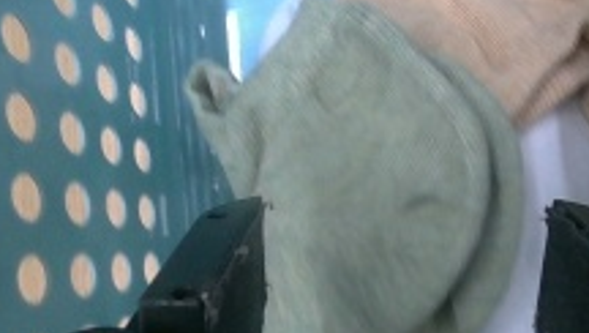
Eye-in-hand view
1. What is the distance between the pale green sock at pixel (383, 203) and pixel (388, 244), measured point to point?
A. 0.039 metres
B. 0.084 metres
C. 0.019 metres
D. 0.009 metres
D
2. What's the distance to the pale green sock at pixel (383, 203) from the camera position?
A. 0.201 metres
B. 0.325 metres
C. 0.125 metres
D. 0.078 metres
C
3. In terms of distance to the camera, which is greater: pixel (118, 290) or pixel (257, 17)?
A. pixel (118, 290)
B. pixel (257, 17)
B
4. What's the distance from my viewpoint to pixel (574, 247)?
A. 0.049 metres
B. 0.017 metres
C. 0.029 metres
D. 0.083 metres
D
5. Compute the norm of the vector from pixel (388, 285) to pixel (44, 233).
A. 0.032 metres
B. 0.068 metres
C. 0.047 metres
B
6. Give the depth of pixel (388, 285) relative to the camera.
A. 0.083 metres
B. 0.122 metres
B
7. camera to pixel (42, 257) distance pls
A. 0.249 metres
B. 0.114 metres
B
